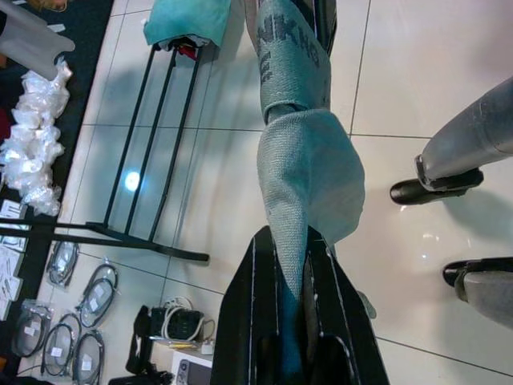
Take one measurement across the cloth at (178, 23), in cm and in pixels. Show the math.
True size ≈ 26.4 cm
Opposite edges: (147, 23), (226, 23)
Size in pixels = 226 − 147 = 79 px
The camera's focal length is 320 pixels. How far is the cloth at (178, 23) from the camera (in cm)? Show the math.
Depth = focal length × true size / size in pixels = 320 × 26.4 / 79 = 106.9 cm
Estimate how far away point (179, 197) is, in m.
1.10
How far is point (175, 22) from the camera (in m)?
1.05
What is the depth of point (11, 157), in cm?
126.4
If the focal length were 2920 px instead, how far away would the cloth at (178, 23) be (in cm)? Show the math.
Depth = focal length × true size / size in pixels = 2920 × 26.4 / 79 = 975.8 cm
